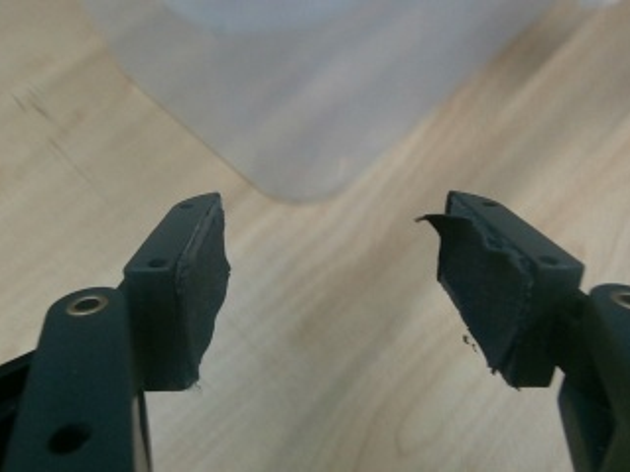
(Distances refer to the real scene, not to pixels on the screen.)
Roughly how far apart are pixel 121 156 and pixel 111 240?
48 millimetres

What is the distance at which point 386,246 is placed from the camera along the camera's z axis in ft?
0.578

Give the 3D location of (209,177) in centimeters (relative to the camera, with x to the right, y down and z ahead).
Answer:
(-5.0, -2.7, 20.0)

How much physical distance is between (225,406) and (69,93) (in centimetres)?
19.6

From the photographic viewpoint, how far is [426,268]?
0.170m

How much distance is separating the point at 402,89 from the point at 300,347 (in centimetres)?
13.3

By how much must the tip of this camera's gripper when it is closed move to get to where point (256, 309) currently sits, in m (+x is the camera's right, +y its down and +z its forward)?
(-0.030, 0.027, 0.056)

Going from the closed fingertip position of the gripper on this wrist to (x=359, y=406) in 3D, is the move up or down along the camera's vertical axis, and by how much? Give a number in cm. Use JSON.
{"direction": "down", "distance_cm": 5.7}

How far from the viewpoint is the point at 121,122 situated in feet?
0.727

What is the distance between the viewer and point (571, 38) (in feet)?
0.734

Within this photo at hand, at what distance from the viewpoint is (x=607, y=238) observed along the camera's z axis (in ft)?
0.559

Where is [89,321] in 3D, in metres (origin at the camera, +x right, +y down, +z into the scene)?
(-0.037, 0.014, 0.069)

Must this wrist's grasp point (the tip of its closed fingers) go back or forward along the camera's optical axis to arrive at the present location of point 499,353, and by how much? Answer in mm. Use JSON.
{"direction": "back", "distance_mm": 24}

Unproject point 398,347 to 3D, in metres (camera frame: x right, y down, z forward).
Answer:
(0.030, 0.041, 0.157)

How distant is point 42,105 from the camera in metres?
0.233

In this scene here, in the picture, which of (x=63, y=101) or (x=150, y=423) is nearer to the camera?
(x=150, y=423)

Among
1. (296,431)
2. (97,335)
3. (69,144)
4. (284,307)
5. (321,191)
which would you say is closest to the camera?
(97,335)

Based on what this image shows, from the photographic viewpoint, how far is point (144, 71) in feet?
0.741

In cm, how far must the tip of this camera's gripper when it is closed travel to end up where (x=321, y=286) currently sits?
6.1

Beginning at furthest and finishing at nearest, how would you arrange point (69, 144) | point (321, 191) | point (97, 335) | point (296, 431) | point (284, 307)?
point (69, 144) > point (321, 191) > point (284, 307) > point (296, 431) > point (97, 335)

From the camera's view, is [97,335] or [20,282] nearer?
[97,335]

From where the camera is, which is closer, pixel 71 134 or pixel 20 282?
pixel 20 282

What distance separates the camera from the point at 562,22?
0.753 ft

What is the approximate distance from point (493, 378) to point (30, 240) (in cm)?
20.2

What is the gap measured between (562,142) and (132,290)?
0.193 m

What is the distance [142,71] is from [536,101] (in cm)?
20.2

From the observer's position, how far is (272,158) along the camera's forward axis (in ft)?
0.654
